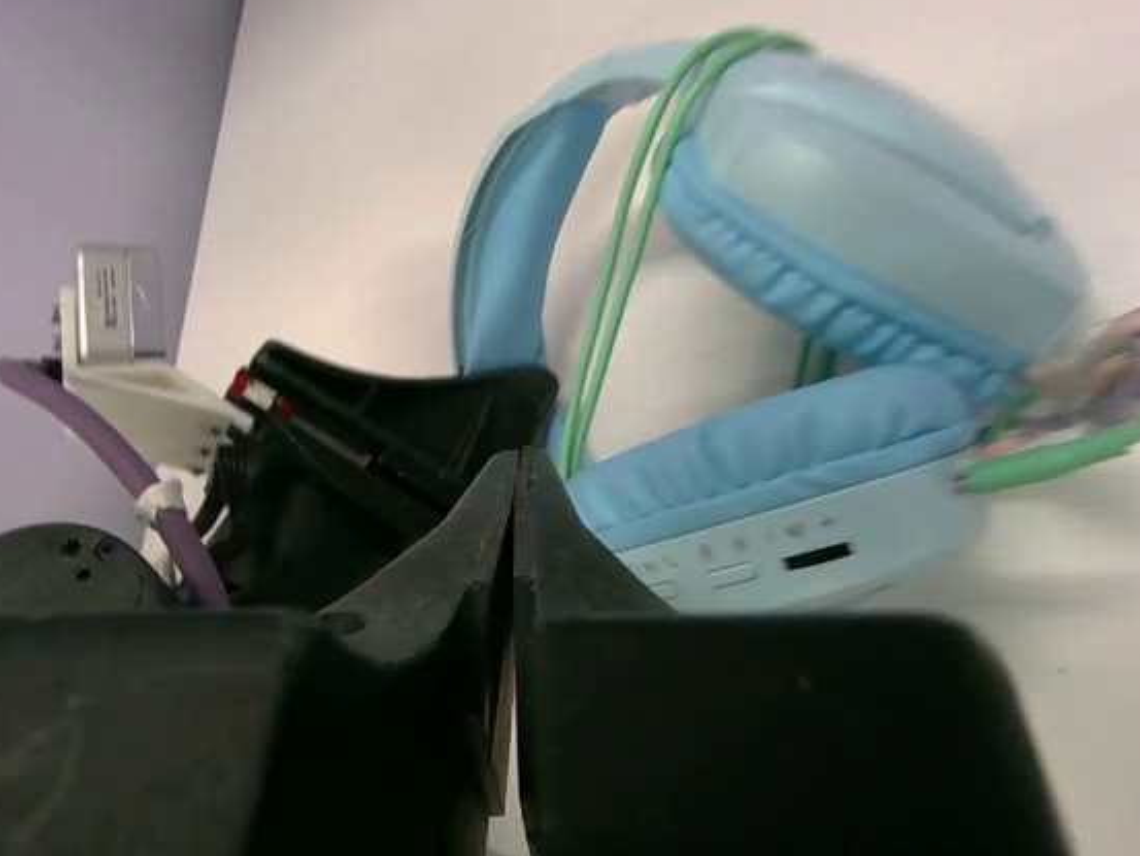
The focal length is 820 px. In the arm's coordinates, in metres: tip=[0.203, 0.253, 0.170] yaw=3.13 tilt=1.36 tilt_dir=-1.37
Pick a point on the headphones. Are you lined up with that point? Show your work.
Headphones: pixel (873, 227)
Going straight down, the gripper lands at: (680, 513)
Offset right in the picture ≈ 0.046 m
Offset up in the picture ≈ 0.063 m
Picture right, in the arm's axes = (cos(yaw), sin(yaw)) = (cos(3.13), sin(3.13)) = (-1.000, 0.012)
Picture up, in the arm's axes = (-sin(yaw), cos(yaw)) = (-0.012, -1.000)
Move = offset right × picture right + offset up × picture up = 0.046 × (-1.000, 0.012) + 0.063 × (-0.012, -1.000) = (-0.047, -0.062) m
Goal = tip + move = (0.203, 0.253) + (-0.047, -0.062) = (0.156, 0.191) m
Distance to move = √((-0.047)² + (-0.062)²) = 0.078 m
Lined up (within 0.02 m)? 0.078 ≥ 0.02, so no
